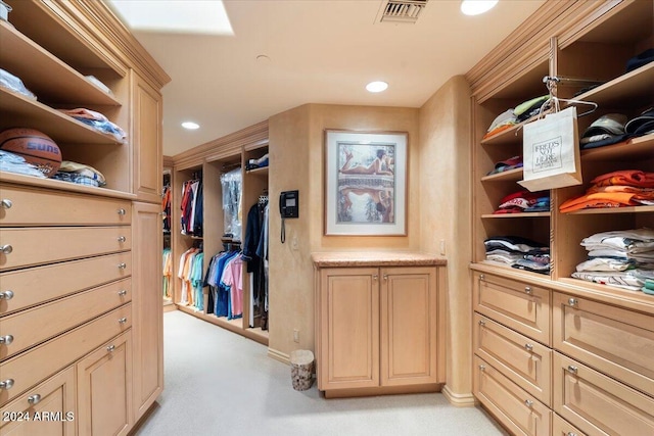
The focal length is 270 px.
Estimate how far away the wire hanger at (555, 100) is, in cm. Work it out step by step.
Edges: (543, 77), (603, 84)
True size ~ 30.2 cm
Size in pixels = sqrt((603 - 543)**2 + (84 - 77)**2) = 60 px
Depth = focal length * true size / size in pixels = 270 * 30.2 / 60 = 135.9 cm
